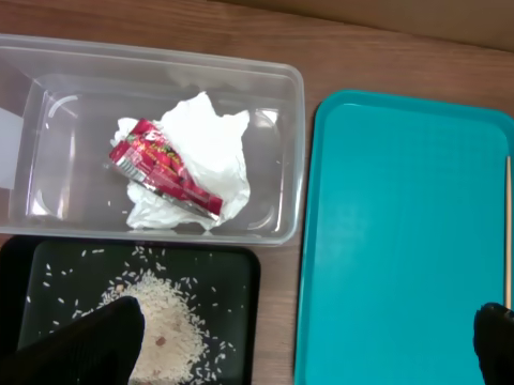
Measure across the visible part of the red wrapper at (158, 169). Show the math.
Actual span ≈ 11.8 cm
Edges: (126, 137), (204, 215)
Span in the image = √((204 - 126)² + (215 - 137)²) = 110 px
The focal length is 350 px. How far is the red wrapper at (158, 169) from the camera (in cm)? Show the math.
Distance from the camera = focal length × actual span / span in the image = 350 × 11.8 / 110 = 37.5 cm
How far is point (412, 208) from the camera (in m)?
0.470
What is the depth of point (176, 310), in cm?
40.7
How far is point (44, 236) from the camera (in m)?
0.396
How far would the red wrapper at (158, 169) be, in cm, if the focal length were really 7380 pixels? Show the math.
Distance from the camera = focal length × actual span / span in the image = 7380 × 11.8 / 110 = 791.7 cm
